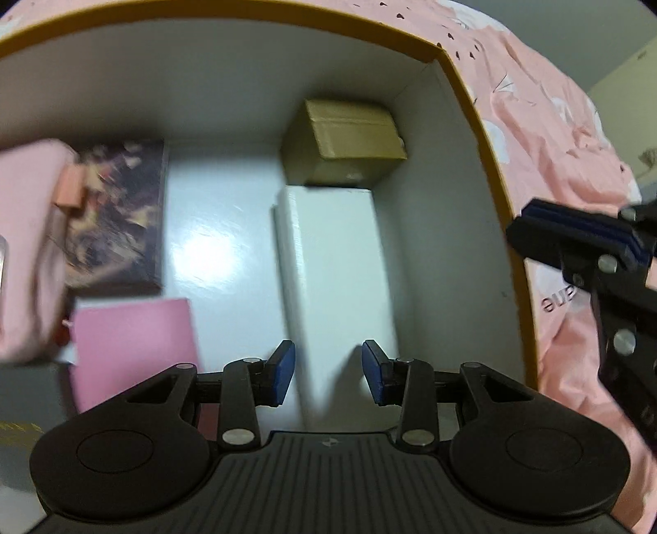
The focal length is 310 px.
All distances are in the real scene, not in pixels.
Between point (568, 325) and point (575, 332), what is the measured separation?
0.01 metres

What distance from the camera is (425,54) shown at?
0.13m

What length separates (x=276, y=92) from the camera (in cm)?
14.5

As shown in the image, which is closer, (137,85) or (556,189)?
(137,85)

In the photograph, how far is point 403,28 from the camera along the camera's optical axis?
0.25 m

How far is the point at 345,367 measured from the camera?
6.53 inches

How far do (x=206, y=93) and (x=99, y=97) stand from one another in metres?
0.06

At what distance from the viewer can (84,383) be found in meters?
0.11

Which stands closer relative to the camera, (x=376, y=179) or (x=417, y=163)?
(x=417, y=163)

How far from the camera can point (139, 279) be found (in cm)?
13.2

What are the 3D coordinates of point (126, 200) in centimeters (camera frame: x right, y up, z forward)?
(-10.8, 4.0, 13.4)

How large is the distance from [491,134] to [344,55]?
247 mm

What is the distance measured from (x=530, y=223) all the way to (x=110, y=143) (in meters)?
0.21

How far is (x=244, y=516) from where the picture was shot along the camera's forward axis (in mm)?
36

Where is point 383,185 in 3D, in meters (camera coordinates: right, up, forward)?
(0.036, 0.060, 0.197)

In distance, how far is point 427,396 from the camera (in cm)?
7.9

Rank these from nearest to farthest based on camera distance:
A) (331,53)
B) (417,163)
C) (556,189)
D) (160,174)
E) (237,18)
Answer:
(237,18), (331,53), (160,174), (417,163), (556,189)
